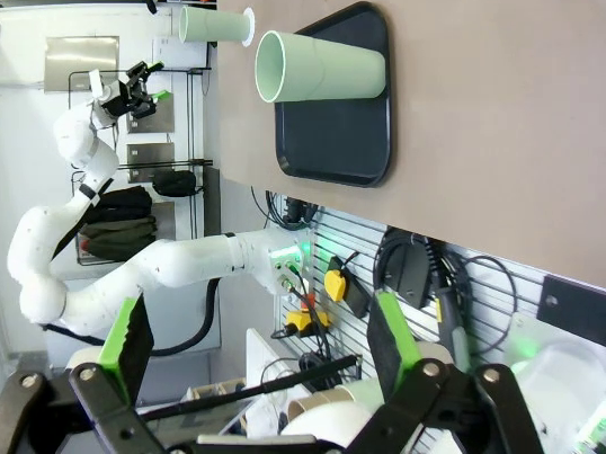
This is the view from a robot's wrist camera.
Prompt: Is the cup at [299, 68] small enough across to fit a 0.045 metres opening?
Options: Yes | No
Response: No

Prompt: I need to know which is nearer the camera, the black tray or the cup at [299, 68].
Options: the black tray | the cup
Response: the cup

